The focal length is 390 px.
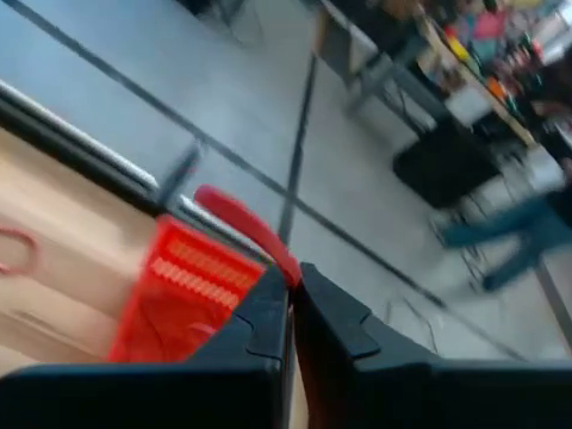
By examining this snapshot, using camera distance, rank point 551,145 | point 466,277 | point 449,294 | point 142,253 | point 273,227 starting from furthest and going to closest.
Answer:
point 551,145
point 466,277
point 449,294
point 273,227
point 142,253

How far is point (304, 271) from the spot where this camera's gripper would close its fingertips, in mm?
13

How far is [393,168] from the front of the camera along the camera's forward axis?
330.4 cm

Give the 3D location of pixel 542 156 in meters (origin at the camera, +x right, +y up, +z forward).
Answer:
(2.513, 0.569, 3.971)

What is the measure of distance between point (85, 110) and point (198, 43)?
1.078 metres

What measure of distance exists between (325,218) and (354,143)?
106.4cm

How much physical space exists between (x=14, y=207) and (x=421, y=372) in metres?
0.301

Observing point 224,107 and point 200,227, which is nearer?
point 200,227

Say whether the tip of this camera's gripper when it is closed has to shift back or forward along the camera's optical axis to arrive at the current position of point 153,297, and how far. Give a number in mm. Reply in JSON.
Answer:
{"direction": "forward", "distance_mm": 181}

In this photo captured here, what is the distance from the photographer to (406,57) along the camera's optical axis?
3.051 meters

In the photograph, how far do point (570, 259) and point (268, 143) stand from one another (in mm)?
4932

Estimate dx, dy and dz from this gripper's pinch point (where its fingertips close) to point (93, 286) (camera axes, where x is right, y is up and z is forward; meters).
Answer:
(-0.141, -0.033, 0.157)

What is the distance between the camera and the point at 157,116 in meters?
1.708

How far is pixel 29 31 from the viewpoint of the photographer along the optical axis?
1457mm

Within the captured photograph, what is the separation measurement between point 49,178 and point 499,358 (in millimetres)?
3019

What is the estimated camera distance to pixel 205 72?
2.172m

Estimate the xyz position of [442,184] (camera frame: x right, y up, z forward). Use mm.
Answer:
(1267, 248, 3248)

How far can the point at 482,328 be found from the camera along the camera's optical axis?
2734 millimetres

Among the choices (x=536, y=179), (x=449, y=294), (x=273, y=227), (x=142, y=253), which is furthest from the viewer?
(x=536, y=179)

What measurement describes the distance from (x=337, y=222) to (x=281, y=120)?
2.445 ft

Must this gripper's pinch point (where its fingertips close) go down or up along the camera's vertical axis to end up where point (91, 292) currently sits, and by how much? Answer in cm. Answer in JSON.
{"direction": "down", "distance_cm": 3.7}

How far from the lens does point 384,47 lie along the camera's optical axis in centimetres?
324.1

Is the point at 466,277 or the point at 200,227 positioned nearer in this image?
the point at 200,227

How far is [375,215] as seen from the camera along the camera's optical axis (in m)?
2.613

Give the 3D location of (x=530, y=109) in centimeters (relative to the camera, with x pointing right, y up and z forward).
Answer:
(202.0, 87.5, 333.9)

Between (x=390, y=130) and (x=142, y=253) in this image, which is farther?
(x=390, y=130)

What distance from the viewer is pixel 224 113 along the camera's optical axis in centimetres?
207.4
